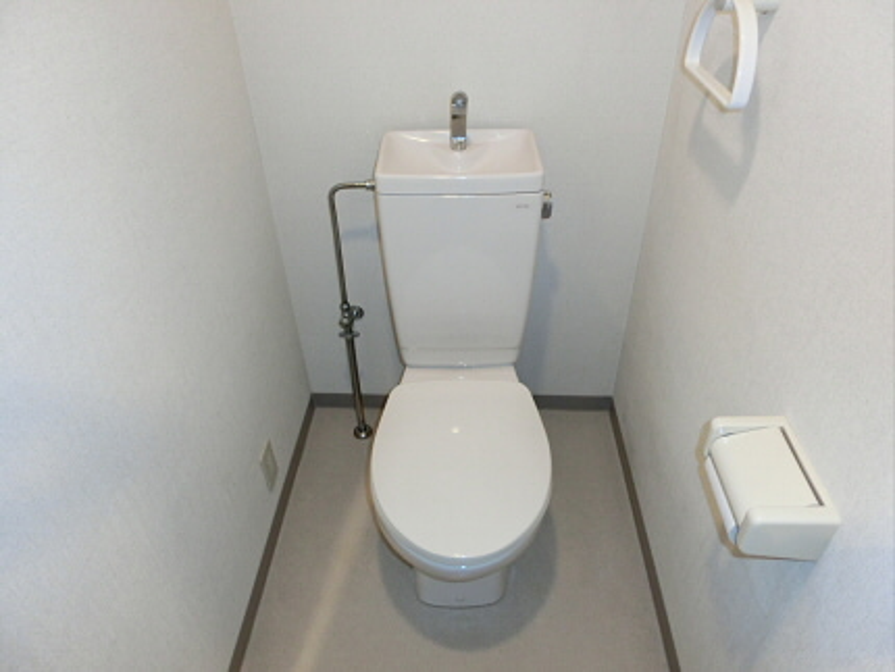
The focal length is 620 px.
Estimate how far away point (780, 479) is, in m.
0.766
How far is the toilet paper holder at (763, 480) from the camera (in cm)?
80.7
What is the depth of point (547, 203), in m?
1.315
